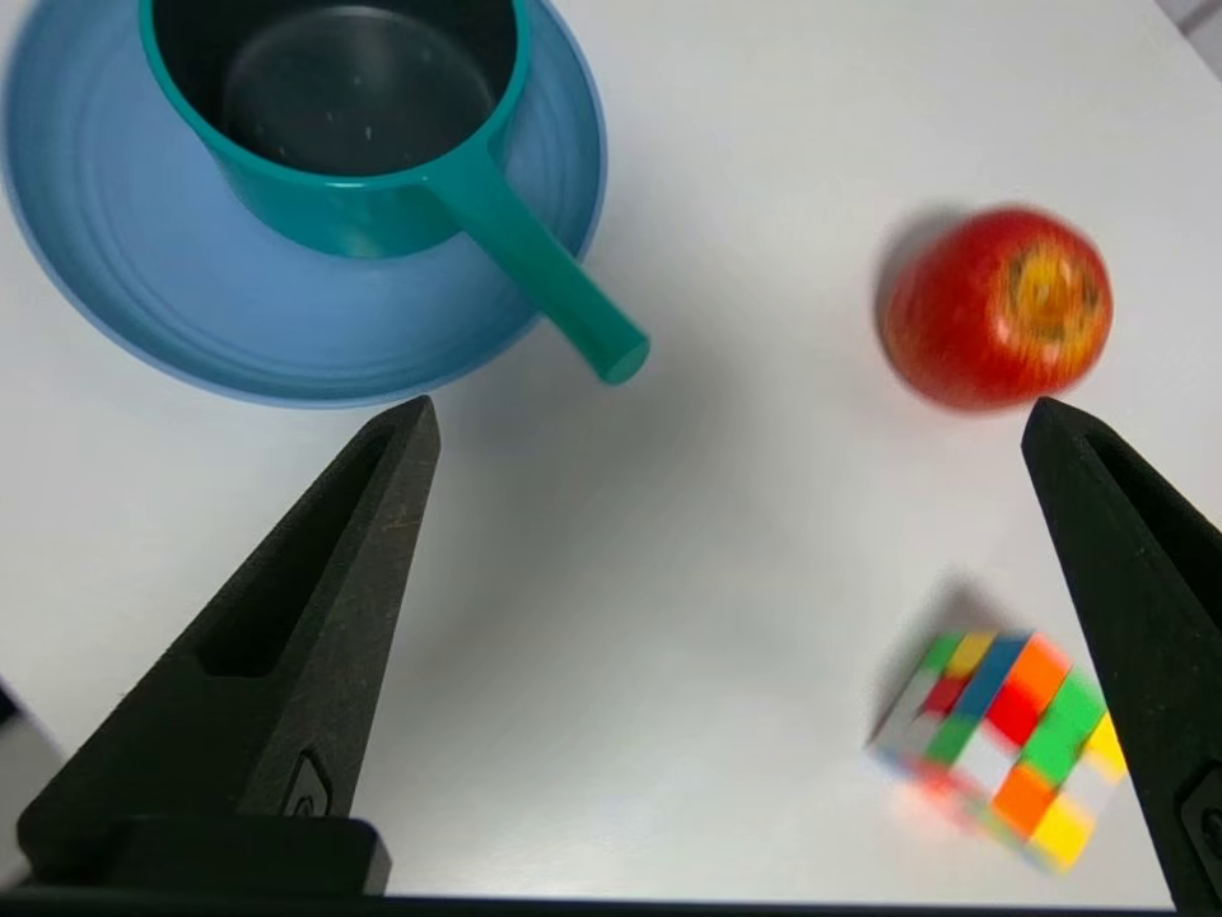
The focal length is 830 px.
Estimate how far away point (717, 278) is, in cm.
34.4
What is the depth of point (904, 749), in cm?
29.8
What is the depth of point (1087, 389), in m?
0.376
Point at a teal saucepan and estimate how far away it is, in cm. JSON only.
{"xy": [348, 99], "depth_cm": 31.7}
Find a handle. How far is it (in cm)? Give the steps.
Location: (466, 182)
Edge pixels: (445, 156), (633, 374)
Apparent size = sqrt((633 - 445)^2 + (374 - 156)^2) = 288 px
Actual size ≈ 9.1 cm
Distance from the camera = focal length * actual size / apparent size = 830 * 9.1 / 288 = 26.2 cm
